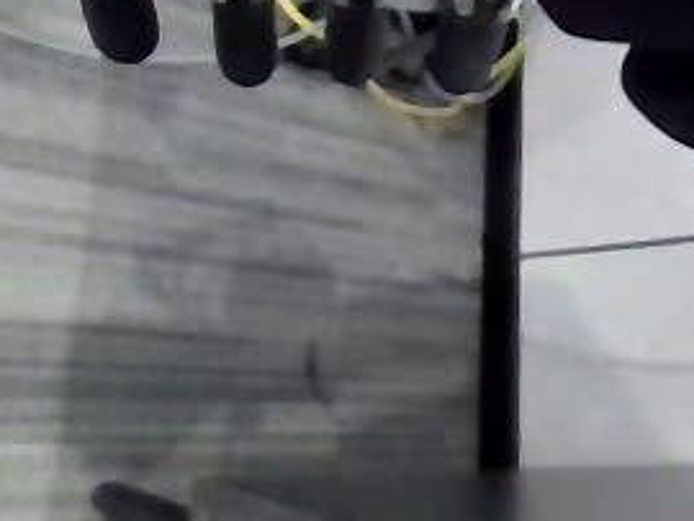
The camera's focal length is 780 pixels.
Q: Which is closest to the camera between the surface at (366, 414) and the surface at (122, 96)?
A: surface at (122, 96)
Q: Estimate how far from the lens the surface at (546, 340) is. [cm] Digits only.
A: 81.0
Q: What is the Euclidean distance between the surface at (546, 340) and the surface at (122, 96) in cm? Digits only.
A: 48.3
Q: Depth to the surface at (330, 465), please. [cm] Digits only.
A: 75.6
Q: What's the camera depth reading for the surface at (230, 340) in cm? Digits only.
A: 71.0
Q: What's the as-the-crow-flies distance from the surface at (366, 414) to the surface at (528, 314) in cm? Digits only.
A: 20.2
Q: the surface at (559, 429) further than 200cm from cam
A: no
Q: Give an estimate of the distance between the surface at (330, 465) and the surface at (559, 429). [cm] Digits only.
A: 22.9
